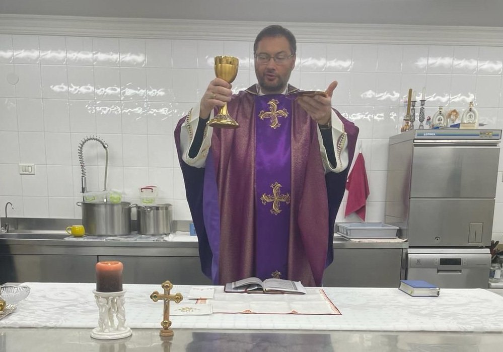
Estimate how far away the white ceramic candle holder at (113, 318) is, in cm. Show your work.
Edges: (112, 292), (111, 340)
Actual span ≈ 11.3 cm
Span in pixels = √((112 − 111)² + (340 − 292)²) = 48 px
Focal length ≈ 330 px
Depth = focal length × actual span ÷ span in pixels = 330 × 11.3 ÷ 48 = 77.7 cm
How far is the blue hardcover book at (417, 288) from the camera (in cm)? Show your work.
Edges: (399, 288), (440, 289)
Actual span ≈ 13.7 cm
Span in pixels = √((440 − 399)² + (289 − 288)²) = 41 px
Depth = focal length × actual span ÷ span in pixels = 330 × 13.7 ÷ 41 = 110.3 cm
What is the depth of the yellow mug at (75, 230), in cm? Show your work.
Edges: (65, 231), (84, 231)
Actual span ≈ 13.4 cm
Span in pixels = 84 − 65 = 19 px
Depth = focal length × actual span ÷ span in pixels = 330 × 13.4 ÷ 19 = 232.7 cm
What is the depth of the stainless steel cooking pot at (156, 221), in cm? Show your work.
Edges: (136, 219), (172, 219)
Actual span ≈ 26.3 cm
Span in pixels = 172 − 136 = 36 px
Depth = focal length × actual span ÷ span in pixels = 330 × 26.3 ÷ 36 = 241.1 cm
